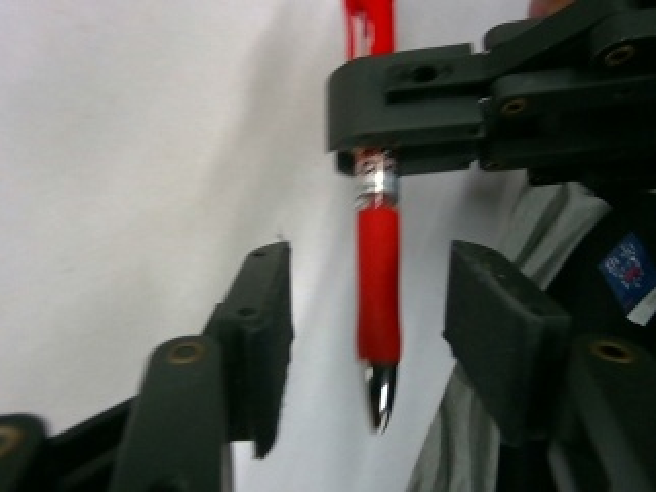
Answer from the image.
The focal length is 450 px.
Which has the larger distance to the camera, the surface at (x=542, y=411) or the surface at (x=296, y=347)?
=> surface at (x=296, y=347)
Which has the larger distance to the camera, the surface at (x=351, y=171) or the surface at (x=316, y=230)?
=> surface at (x=316, y=230)
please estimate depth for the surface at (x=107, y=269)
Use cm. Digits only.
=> 15.7
